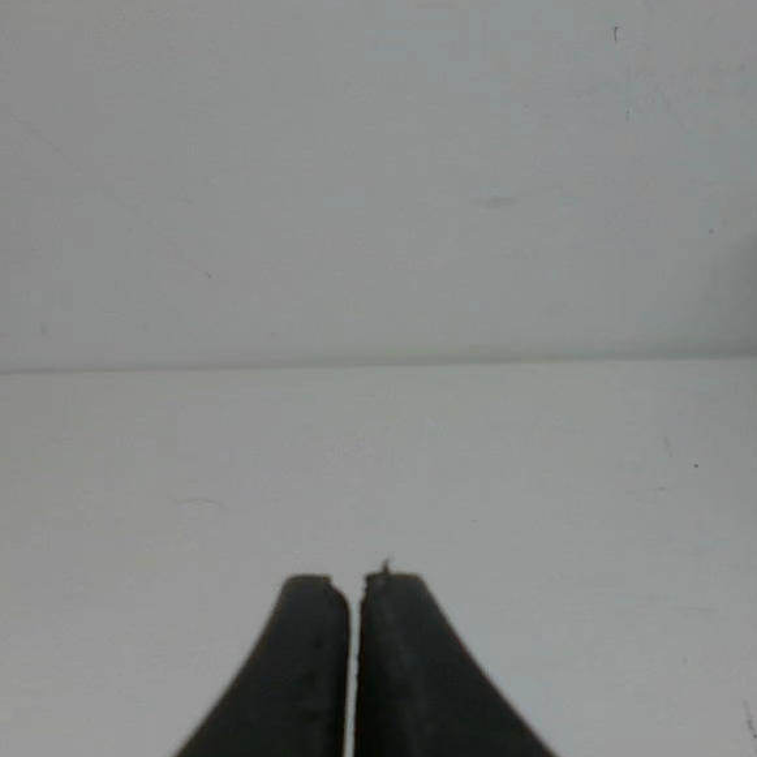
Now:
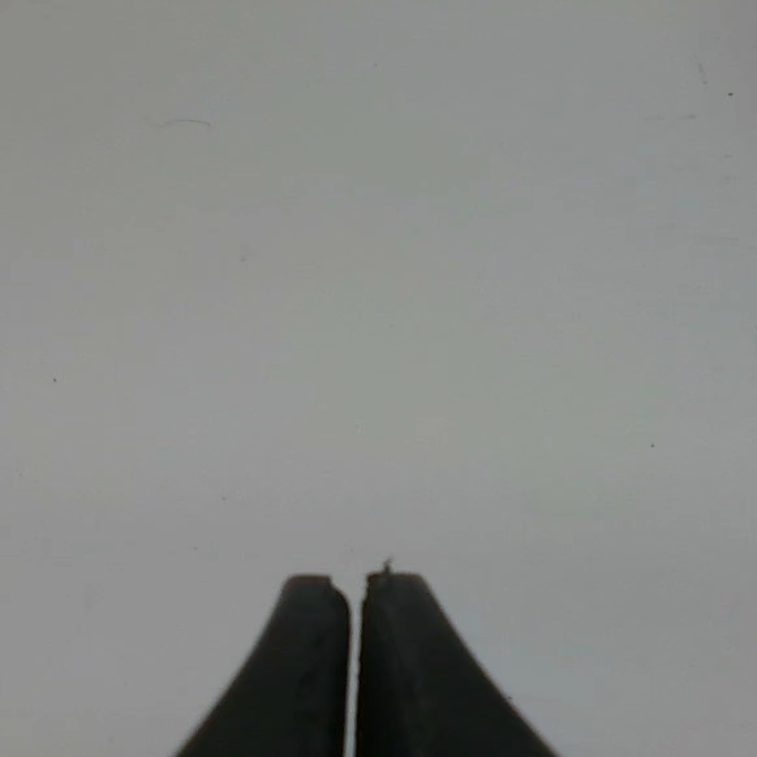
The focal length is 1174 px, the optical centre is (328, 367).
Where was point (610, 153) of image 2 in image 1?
[590, 526]
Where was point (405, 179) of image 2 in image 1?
[401, 557]
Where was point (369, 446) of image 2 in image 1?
out of view
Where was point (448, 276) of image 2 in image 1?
hidden
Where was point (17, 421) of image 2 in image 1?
out of view
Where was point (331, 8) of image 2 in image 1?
[327, 391]
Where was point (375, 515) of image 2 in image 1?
out of view
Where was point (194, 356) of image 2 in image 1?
hidden
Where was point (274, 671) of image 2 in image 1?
on the gripper
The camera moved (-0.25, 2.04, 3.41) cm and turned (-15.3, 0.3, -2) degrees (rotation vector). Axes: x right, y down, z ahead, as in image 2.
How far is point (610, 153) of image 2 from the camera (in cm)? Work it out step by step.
Match in image 1: (590, 526)
Lens distortion: small
Corrected for the turn = (590, 526) rotated by (15.3, -0.3, 2) degrees = (583, 220)
Disparity in y = 220 - 153 = 67 px
Pixels from centre = 220 - 367 = -147 px
Depth = (focal length * move down - pixels from centre * move ahead) / disparity = (1174 * 2.04 - (-147) * 3.41) / 67 = (2394.96 - (-501.27)) / 67 = 2896.23 / 67 = 43.2 cm
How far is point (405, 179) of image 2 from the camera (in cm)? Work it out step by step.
Match in image 1: (401, 557)
Lens distortion: small
Corrected for the turn = (401, 557) rotated by (15.3, -0.3, 2) degrees = (393, 244)
Disparity in y = 244 - 179 = 65 px
Pixels from centre = 244 - 367 = -123 px
Depth = (focal length * move down - pixels from centre * move ahead) / disparity = (1174 * 2.04 - (-123) * 3.41) / 65 = (2394.96 - (-419.43)) / 65 = 2814.39 / 65 = 43.3 cm
